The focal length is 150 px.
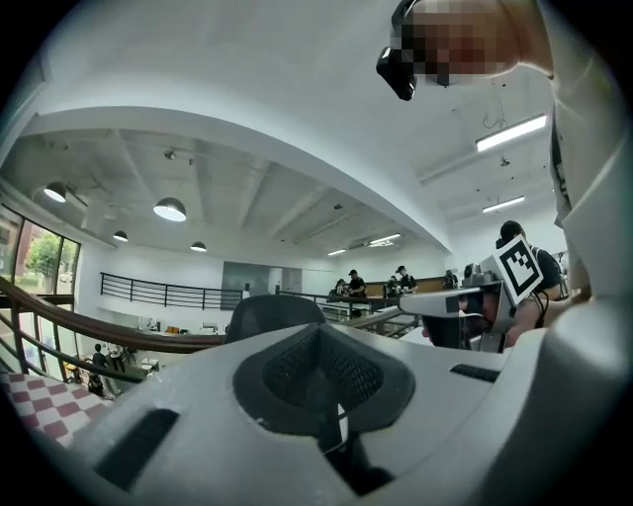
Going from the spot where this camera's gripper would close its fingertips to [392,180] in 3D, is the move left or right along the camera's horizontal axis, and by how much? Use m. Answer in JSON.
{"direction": "right", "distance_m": 1.016}

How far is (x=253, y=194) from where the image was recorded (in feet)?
12.31

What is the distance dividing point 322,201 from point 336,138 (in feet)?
9.27

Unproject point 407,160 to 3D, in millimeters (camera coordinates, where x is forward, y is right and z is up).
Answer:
(2511, 1849, 1841)

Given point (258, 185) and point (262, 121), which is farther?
point (258, 185)

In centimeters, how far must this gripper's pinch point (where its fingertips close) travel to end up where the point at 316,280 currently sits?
698.0

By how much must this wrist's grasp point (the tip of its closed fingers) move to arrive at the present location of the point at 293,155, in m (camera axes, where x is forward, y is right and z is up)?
(0.879, -0.182, 0.754)

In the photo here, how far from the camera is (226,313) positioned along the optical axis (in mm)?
5391

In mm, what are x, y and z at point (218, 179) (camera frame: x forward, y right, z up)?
(3052, -2392, 1735)

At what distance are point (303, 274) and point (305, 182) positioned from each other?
14.442 feet

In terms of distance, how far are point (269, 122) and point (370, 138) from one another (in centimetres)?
155.4

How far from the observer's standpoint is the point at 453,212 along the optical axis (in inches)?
156.20

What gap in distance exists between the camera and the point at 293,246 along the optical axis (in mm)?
7175

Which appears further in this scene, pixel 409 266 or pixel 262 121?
pixel 409 266

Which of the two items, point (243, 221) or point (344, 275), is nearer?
point (243, 221)

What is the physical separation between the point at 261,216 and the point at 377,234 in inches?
185.35

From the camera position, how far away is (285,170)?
3.03 m

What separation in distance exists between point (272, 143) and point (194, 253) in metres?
6.23

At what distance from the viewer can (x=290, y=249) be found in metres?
7.18

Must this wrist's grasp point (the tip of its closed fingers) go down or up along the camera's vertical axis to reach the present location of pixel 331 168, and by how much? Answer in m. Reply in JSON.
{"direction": "up", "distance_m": 0.723}

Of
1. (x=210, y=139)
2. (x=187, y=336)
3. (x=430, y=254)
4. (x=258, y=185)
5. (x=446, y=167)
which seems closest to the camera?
(x=187, y=336)

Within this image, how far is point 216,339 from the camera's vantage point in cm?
52.7

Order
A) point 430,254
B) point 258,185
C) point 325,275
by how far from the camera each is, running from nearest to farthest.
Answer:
point 258,185, point 430,254, point 325,275

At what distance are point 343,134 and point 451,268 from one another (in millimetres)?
5590

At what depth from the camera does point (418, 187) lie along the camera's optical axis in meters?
2.71

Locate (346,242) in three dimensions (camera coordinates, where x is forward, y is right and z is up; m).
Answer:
(7.084, 1.418, 0.395)

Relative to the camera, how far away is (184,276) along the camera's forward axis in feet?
15.28
